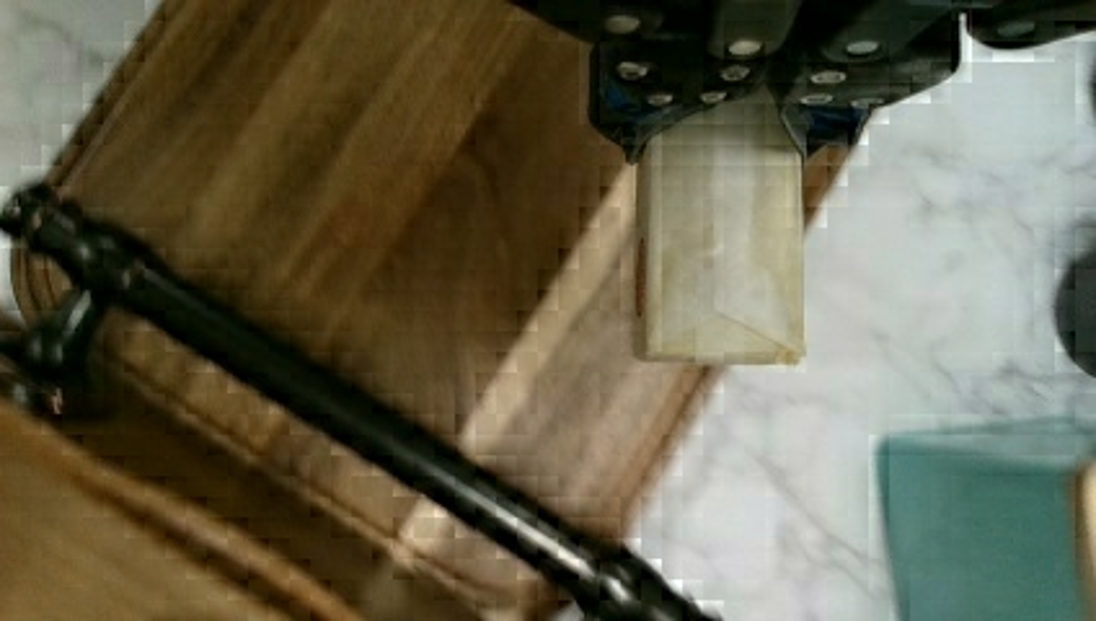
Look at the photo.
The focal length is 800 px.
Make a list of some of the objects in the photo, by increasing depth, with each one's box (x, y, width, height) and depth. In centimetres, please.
- teal box: [876, 419, 220, 202], 31.4 cm
- wooden tray: [52, 0, 656, 618], 38.1 cm

